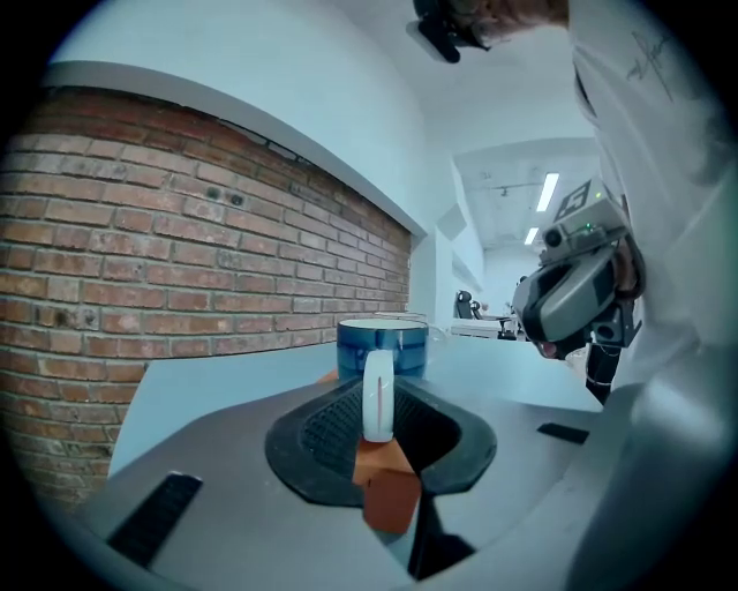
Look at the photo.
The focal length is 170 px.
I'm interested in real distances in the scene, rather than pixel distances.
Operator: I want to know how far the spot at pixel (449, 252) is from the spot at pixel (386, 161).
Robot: 86.7 cm.
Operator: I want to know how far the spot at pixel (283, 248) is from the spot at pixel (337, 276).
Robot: 24.1 cm.
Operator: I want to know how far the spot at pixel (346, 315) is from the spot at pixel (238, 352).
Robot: 42.9 cm.
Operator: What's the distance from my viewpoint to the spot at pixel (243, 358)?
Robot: 39.0 cm.
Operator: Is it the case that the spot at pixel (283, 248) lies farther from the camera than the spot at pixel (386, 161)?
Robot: No.
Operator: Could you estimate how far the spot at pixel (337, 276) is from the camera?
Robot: 69.1 cm.
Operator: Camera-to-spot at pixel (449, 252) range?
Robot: 132.2 cm.
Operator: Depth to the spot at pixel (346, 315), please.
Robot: 73.2 cm.
